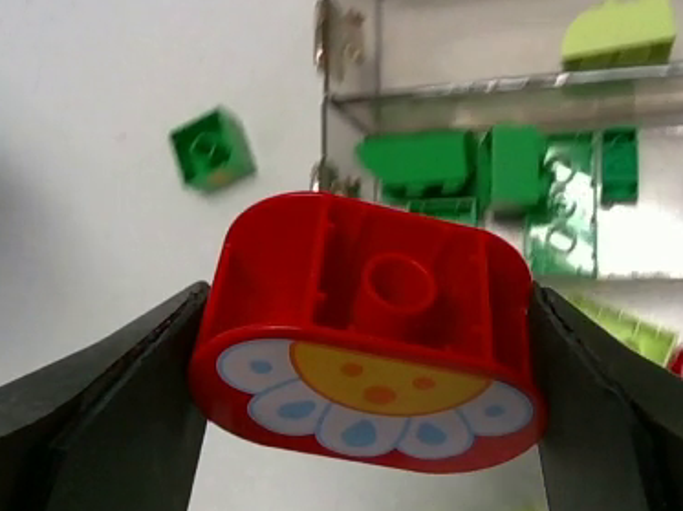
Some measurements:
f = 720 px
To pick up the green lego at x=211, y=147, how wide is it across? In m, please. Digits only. 0.037
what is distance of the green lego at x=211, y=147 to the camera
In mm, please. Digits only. 368
